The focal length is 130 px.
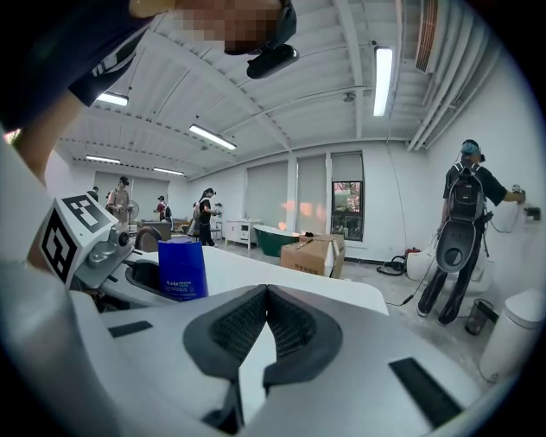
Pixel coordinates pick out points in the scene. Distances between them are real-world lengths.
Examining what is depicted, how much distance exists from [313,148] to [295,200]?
1.435 m

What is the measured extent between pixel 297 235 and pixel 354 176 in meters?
1.928

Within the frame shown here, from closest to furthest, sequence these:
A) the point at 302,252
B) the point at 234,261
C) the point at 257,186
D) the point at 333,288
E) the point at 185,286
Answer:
the point at 185,286
the point at 333,288
the point at 234,261
the point at 302,252
the point at 257,186

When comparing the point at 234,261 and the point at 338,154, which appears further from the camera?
the point at 338,154

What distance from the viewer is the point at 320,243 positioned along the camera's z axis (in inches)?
61.58

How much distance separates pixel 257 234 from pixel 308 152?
2.465 metres

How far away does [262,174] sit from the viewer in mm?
3910

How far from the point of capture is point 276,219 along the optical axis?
3658mm

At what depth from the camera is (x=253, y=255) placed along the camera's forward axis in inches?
121.18

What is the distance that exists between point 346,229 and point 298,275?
103.65 inches

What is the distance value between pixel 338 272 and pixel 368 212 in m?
1.665

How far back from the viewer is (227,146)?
9.218ft

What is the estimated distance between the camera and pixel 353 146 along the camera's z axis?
2.611m

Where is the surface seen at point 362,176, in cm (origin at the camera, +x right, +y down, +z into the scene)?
(205.6, -97.1, 262.8)

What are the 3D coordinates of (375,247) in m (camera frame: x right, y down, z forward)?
(2.201, 0.609, 2.378)

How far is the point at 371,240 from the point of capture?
95.75 inches

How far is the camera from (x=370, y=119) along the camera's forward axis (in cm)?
184.5

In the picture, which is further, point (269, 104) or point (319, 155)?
point (319, 155)

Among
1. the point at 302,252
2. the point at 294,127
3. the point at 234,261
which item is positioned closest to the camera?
the point at 234,261

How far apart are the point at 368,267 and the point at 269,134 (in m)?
3.639

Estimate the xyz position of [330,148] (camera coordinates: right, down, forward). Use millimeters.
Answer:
(1416, -1737, 2880)

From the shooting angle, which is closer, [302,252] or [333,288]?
[333,288]

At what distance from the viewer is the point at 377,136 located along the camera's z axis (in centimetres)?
211.1
